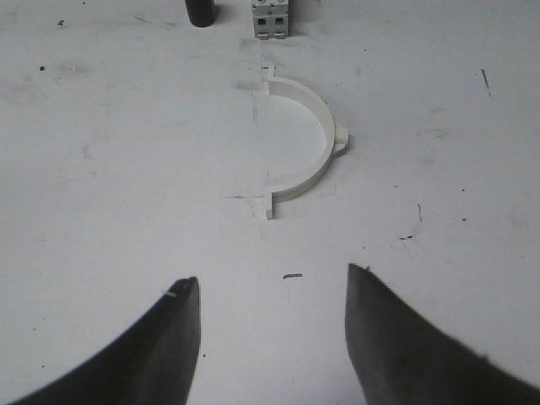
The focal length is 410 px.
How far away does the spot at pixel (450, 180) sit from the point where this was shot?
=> 14.1 inches
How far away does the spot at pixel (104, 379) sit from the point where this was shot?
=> 2.7 inches
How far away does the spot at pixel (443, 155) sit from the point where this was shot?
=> 14.5 inches
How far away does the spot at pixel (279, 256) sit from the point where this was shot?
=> 13.2 inches
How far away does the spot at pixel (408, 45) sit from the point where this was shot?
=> 16.7 inches
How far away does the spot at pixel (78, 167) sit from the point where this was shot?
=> 14.9 inches
